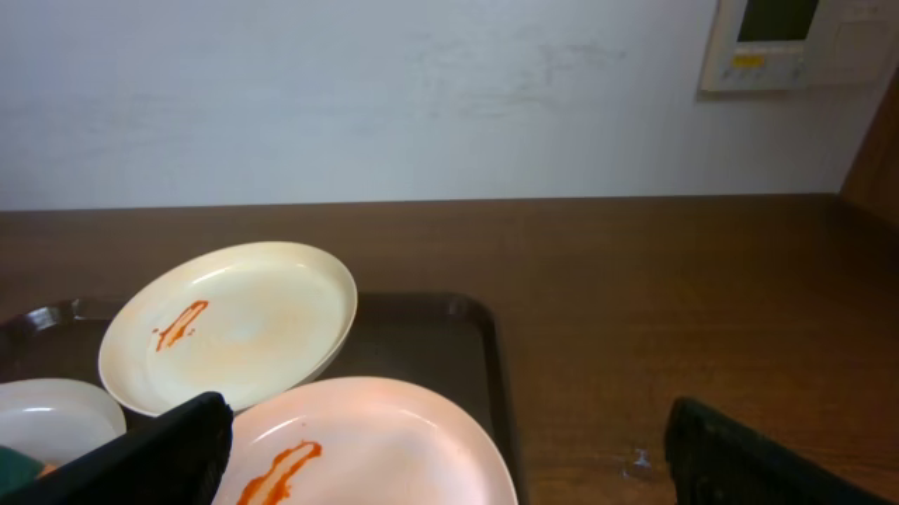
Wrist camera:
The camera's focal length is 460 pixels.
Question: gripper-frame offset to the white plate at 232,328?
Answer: Move the gripper 174 millimetres to the left, 139 millimetres down and 234 millimetres forward.

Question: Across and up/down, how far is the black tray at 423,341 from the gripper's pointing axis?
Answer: The sideways and vertical offset from the gripper's axis to the black tray at 423,341 is 19 millimetres to the left and 150 millimetres down.

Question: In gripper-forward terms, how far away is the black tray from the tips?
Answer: Roughly 235 millimetres.

